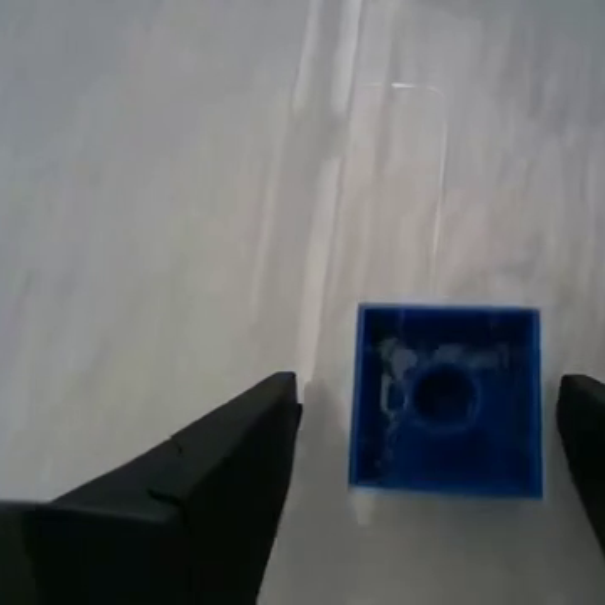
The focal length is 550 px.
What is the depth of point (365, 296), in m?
0.122
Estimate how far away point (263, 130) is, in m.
0.135
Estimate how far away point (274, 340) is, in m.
0.123
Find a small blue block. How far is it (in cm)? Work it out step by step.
Pixel: (446, 420)
Edges: (353, 398), (539, 403)
Size in the image = sqrt((539 - 353)^2 + (403 - 398)^2) = 186 px
Actual size ≈ 3.1 cm
Distance = focal length * actual size / size in the image = 550 * 3.1 / 186 = 9.2 cm
